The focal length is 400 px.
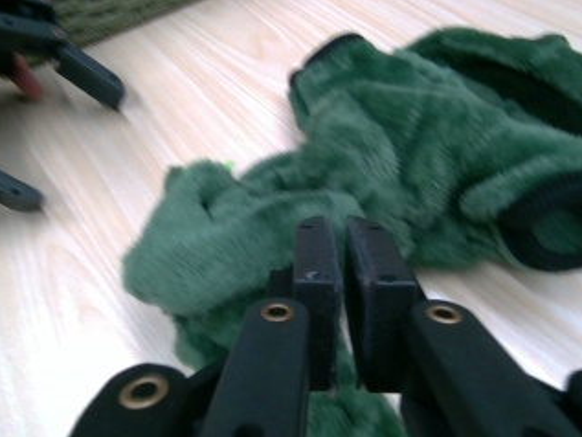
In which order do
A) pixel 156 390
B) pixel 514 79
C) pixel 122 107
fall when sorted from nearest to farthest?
pixel 156 390 < pixel 514 79 < pixel 122 107

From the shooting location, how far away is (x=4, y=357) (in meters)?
0.175

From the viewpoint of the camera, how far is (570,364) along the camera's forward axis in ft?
0.495

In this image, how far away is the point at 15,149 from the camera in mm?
250

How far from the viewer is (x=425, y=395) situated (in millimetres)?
62

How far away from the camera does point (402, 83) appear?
19.4 cm

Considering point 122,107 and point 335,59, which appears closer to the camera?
point 335,59

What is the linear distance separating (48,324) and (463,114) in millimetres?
202

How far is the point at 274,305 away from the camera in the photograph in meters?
0.070

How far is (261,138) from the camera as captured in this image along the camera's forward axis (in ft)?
0.762

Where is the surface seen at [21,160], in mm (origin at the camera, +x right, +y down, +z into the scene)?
(-164, -35, 244)

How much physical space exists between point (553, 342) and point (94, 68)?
27.3 cm

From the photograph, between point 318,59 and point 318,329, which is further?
point 318,59

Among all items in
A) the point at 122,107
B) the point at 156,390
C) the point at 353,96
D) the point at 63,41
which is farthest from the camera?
the point at 122,107

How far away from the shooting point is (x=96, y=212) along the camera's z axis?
215mm

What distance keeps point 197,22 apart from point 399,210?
241mm

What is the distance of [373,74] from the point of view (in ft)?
0.652

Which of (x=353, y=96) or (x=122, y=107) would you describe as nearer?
(x=353, y=96)

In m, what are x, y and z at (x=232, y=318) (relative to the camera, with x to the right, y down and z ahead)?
(-0.019, 0.032, 0.129)

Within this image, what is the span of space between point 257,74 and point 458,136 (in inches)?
6.03

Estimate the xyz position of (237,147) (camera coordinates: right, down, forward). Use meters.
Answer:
(-0.031, -0.041, 0.230)

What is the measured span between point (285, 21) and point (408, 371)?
28.8 centimetres

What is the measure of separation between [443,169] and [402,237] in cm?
3.2
